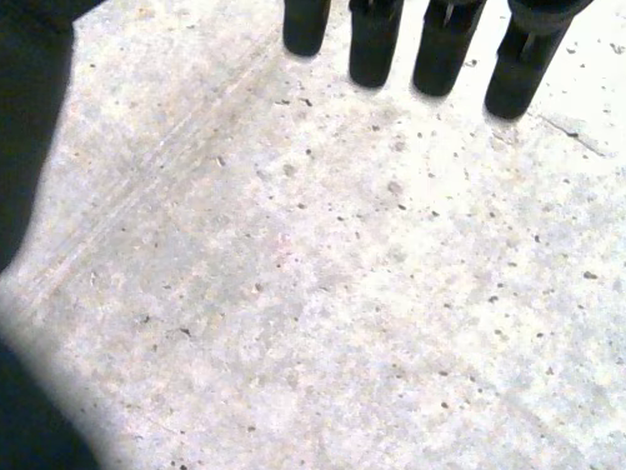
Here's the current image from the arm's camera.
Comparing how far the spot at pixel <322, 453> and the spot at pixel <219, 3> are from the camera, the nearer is the spot at pixel <322, 453>.
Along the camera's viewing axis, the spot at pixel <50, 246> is 46.8 cm out.
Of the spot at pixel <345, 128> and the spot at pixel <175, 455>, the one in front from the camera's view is the spot at pixel <175, 455>.
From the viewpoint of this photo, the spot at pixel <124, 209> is 48.0 cm away.
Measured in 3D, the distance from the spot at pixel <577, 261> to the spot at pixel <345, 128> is 25.7 cm.
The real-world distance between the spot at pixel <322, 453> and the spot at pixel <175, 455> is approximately 12.8 cm.
